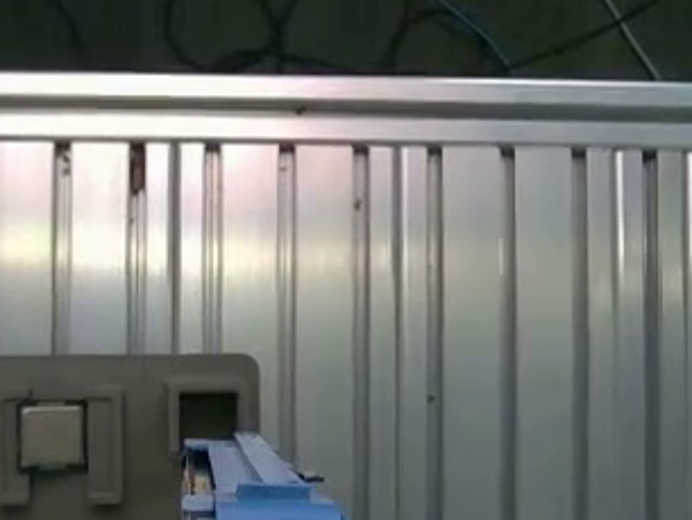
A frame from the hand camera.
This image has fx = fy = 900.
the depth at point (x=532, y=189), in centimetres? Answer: 51.4 centimetres.
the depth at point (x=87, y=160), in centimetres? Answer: 47.0 centimetres.
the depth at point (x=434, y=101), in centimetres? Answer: 50.9 centimetres.
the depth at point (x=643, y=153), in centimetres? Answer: 53.1 centimetres.
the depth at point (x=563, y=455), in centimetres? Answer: 50.0 centimetres.
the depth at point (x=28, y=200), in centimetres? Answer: 46.1 centimetres.
